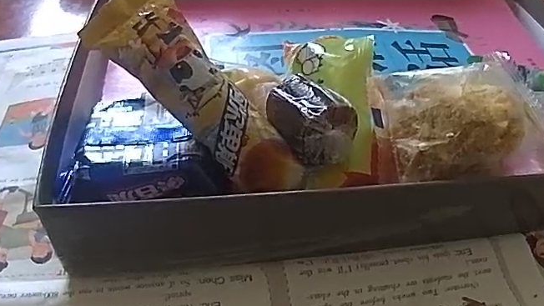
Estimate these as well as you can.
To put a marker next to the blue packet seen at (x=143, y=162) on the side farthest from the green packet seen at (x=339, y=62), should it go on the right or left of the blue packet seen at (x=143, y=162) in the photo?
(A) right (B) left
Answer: B
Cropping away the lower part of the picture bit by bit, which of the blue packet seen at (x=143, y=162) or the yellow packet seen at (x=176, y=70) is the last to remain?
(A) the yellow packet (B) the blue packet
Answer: A
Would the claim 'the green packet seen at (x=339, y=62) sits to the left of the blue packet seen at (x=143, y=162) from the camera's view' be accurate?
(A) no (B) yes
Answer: A
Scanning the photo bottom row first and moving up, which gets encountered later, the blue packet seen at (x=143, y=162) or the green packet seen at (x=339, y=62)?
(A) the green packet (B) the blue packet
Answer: A
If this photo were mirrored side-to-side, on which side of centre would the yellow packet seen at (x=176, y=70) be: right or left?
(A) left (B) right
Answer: B
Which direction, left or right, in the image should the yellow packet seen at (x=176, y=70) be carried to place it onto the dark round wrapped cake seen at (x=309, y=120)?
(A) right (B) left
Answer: A
